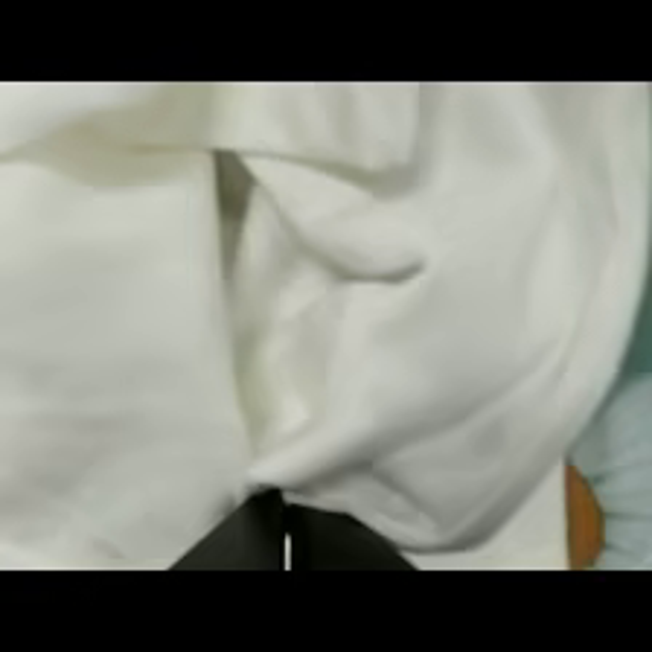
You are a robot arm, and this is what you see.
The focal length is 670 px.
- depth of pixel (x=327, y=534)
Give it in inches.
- 5.9 inches.
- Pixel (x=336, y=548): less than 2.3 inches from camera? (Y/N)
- N.
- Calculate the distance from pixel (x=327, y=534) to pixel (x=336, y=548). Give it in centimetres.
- 0.8 centimetres.
